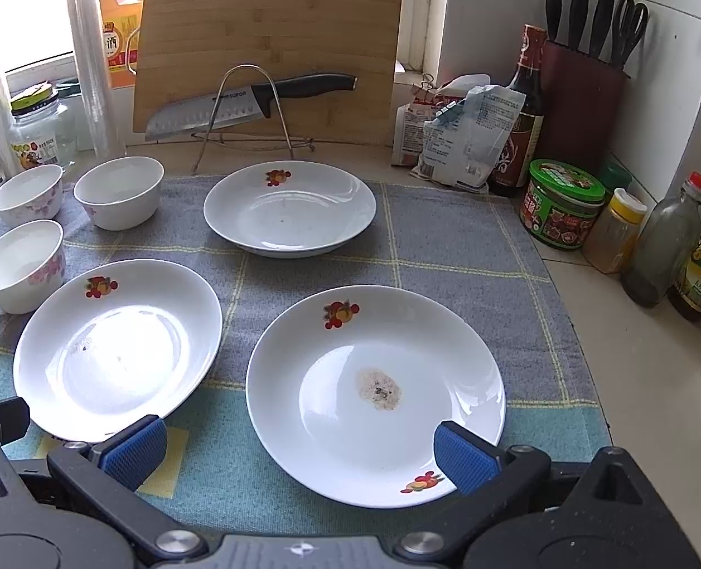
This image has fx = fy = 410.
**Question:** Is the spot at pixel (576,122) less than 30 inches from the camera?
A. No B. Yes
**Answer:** B. Yes

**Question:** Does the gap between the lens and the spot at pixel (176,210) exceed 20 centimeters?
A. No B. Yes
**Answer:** B. Yes

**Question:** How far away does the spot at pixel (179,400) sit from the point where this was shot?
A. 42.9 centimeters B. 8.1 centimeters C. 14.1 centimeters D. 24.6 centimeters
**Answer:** D. 24.6 centimeters

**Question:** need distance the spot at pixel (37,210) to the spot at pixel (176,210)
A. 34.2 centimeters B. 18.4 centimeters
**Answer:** B. 18.4 centimeters

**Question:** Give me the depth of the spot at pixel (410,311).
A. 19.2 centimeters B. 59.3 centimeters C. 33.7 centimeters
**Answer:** C. 33.7 centimeters

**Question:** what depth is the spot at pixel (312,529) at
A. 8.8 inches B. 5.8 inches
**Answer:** A. 8.8 inches

